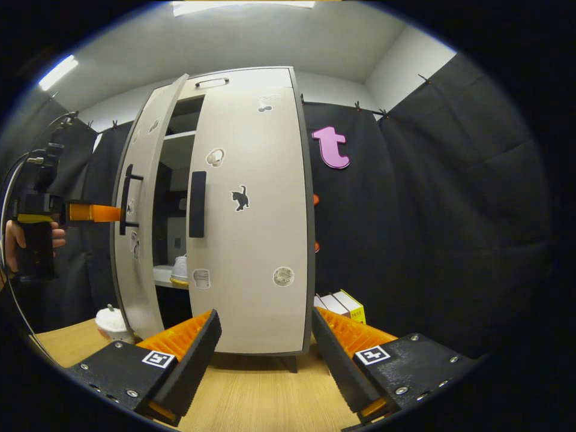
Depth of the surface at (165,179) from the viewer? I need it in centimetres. 64.1 cm from the camera.
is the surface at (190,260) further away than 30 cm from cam Yep.
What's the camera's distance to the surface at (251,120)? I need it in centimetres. Depth: 41.4 cm.
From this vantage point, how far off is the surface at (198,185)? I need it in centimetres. 34.7 cm or so.
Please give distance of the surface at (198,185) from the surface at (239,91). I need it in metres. Straight line: 0.362 m.
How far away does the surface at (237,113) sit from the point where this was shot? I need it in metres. Around 0.417 m.
